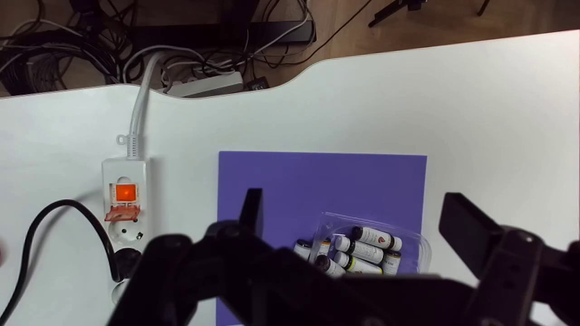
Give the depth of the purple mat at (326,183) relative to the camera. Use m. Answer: 0.50 m
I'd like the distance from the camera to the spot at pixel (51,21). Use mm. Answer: 1130 mm
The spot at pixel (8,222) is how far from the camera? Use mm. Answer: 404 mm
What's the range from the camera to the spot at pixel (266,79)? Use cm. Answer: 131 cm
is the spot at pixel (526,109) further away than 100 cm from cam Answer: nope
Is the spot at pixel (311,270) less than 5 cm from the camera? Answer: nope
